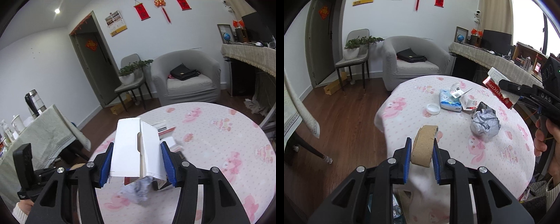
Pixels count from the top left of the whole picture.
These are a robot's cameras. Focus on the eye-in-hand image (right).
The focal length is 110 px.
direct distance the brown tape roll at pixel (424, 144)–the pink-print bench at pixel (456, 138) - 111 millimetres
depth margin the spot at (387, 93) over the pink-print bench at pixel (456, 138) - 1007 millimetres
the spot at (332, 93) vs the brown tape roll at pixel (424, 144) closest - the brown tape roll at pixel (424, 144)
